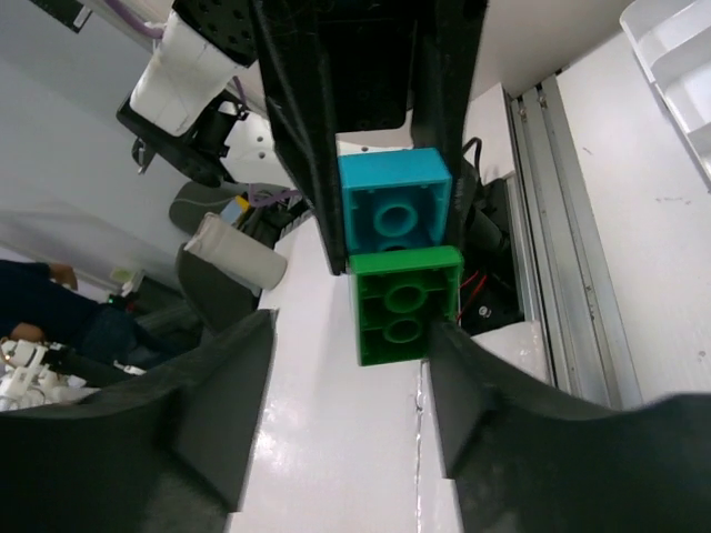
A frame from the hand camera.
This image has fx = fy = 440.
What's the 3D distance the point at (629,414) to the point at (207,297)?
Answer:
192.6 cm
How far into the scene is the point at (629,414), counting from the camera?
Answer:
4.0 cm
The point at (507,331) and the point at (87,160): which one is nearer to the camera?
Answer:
the point at (507,331)
